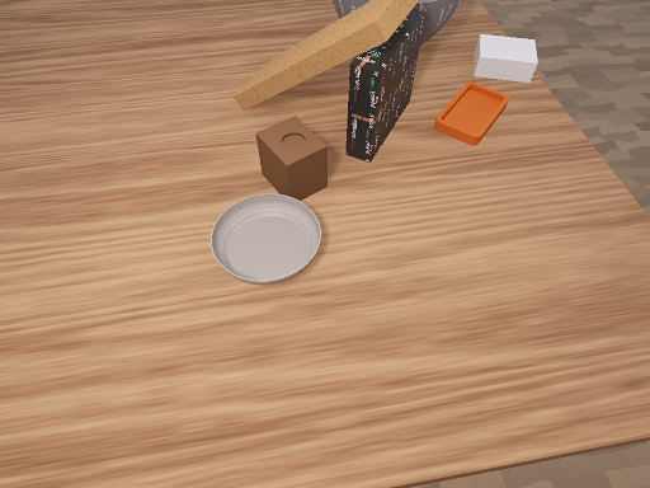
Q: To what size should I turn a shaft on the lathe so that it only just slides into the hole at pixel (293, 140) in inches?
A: 1.0
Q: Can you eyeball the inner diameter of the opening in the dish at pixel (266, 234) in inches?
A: 4.3
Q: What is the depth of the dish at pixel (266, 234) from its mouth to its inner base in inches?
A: 0.9
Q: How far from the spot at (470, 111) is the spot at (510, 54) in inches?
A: 4.7
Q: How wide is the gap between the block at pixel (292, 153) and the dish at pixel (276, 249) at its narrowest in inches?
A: 0.4
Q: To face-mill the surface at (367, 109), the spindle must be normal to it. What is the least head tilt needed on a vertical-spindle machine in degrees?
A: 90
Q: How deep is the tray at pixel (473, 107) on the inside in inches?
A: 0.3
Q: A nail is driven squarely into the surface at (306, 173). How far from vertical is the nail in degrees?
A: 90
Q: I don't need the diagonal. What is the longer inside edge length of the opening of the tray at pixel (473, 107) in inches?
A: 3.7
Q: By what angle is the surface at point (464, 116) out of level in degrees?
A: 0
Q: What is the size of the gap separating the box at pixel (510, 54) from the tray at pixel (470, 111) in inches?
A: 1.4
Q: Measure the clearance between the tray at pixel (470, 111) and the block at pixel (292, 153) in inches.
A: 7.0
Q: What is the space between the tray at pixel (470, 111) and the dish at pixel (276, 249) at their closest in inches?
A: 9.0
